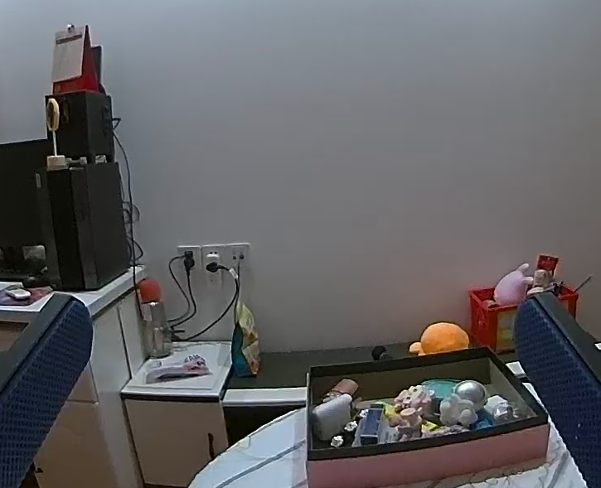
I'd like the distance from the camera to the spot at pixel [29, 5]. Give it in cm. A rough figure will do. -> About 159 centimetres from the camera.
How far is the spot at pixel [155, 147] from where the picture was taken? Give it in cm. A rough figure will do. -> About 166 centimetres.
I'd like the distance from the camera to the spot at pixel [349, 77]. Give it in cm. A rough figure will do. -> 160 centimetres from the camera.
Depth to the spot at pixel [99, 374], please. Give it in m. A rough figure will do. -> Estimated at 1.28 metres.
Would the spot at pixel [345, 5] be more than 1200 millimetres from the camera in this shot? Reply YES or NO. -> YES
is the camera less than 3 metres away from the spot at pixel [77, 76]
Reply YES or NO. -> YES
